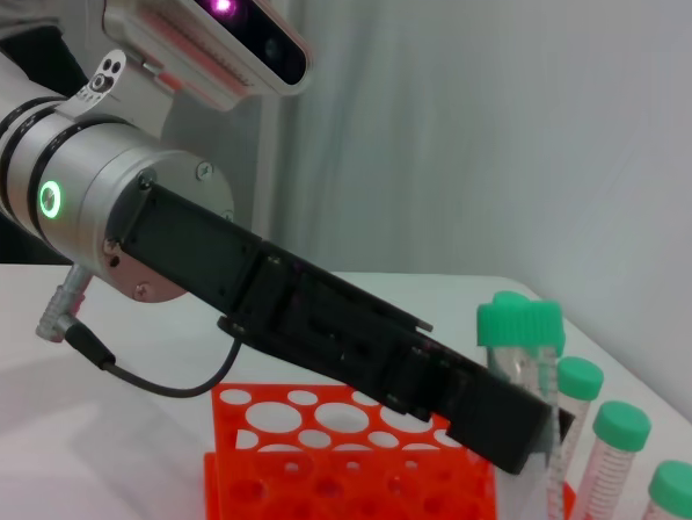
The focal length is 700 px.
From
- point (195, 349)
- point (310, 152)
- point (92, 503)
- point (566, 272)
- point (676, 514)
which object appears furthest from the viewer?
point (310, 152)

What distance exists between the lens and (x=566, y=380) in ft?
1.02

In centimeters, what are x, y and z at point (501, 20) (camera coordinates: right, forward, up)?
(17.0, 77.1, 26.2)

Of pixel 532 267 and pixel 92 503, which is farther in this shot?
pixel 532 267

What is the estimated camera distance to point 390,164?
1.03 metres

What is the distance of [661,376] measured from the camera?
21.83 inches

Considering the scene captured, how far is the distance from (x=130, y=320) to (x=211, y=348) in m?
0.07

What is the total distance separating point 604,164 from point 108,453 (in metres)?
0.47

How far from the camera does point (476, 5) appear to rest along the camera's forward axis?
2.678ft

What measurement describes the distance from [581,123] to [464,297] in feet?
0.63

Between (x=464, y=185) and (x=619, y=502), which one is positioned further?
(x=464, y=185)

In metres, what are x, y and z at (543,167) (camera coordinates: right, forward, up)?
(0.196, 0.700, 0.092)

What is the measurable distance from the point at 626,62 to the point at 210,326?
0.41 meters

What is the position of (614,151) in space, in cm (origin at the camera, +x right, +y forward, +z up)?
(23.2, 60.8, 9.4)

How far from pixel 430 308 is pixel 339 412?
0.21 m

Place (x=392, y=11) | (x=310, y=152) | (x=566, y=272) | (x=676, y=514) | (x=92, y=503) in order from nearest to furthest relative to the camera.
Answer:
(x=676, y=514) → (x=92, y=503) → (x=566, y=272) → (x=392, y=11) → (x=310, y=152)

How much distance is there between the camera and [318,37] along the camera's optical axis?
4.364 ft

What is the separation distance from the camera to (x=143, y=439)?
1.299 ft

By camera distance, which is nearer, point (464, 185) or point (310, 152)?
point (464, 185)

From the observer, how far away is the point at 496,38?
30.62 inches

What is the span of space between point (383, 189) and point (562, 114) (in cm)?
41.0

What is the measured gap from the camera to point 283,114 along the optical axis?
1.56 m

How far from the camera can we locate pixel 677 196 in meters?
0.54
